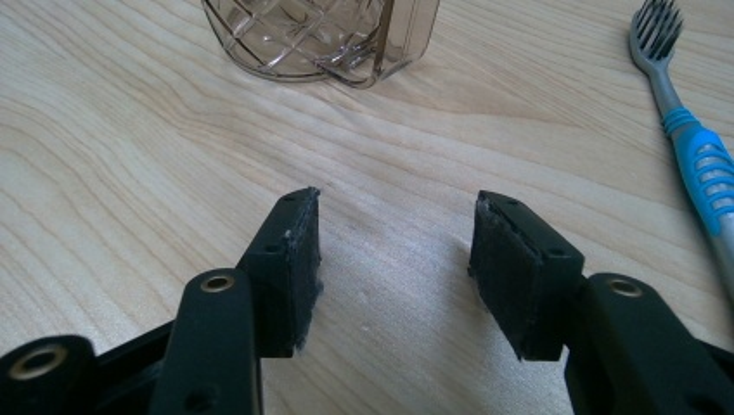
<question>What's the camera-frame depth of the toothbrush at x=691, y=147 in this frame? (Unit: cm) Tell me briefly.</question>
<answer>From the lens, the toothbrush at x=691, y=147 is about 11.8cm away.</answer>
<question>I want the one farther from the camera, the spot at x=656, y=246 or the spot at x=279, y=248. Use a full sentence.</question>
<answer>Between the spot at x=656, y=246 and the spot at x=279, y=248, the more distant from the lens is the spot at x=656, y=246.</answer>
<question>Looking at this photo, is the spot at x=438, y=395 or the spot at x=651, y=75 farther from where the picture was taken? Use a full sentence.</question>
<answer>Of the two, the spot at x=438, y=395 and the spot at x=651, y=75, the farther is the spot at x=651, y=75.</answer>
